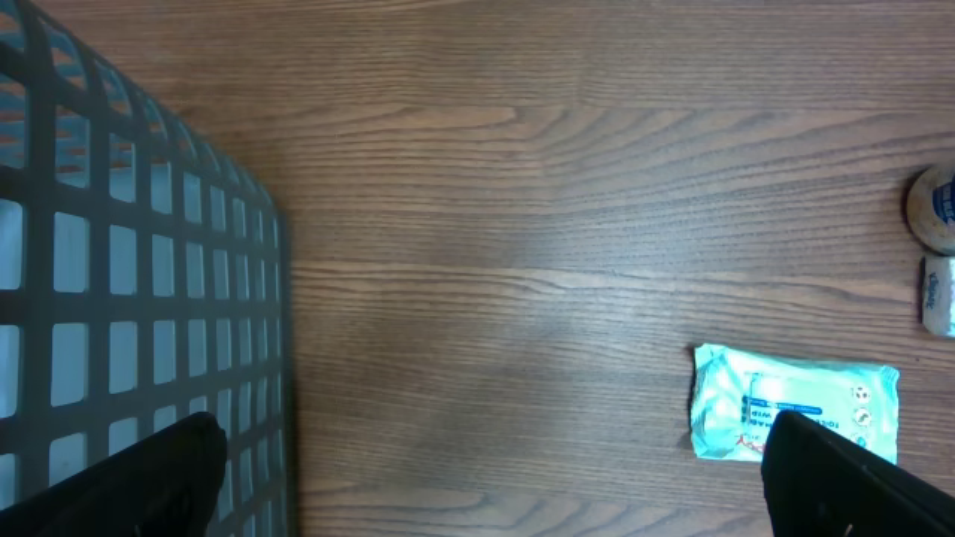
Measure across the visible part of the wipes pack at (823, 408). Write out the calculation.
True size ≈ 12.7 cm
Opposite edges: (693, 400), (897, 413)
Apparent size = √((897 − 693)² + (413 − 400)²) = 204 px
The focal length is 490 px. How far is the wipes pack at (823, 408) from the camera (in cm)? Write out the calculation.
Distance = focal length × true size ÷ apparent size = 490 × 12.7 ÷ 204 = 30.5 cm
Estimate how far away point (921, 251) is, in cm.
33.0
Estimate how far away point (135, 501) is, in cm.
7.2
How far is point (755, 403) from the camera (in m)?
0.306
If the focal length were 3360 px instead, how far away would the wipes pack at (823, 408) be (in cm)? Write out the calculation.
Distance = focal length × true size ÷ apparent size = 3360 × 12.7 ÷ 204 = 209.2 cm
